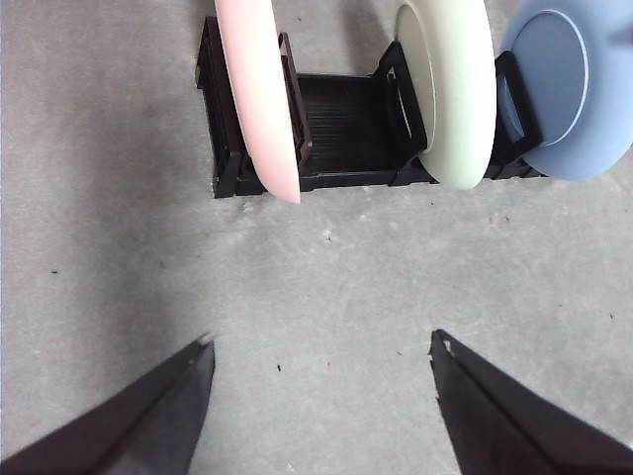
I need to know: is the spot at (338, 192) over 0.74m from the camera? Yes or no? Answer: No
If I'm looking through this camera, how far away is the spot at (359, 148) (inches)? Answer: The spot at (359, 148) sits about 18in away.
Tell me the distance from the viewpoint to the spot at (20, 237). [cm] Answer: I'd say 32cm.
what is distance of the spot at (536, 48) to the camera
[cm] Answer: Approximately 42cm.
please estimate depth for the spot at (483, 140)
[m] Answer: Around 0.32m.
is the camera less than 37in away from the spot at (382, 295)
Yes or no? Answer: Yes
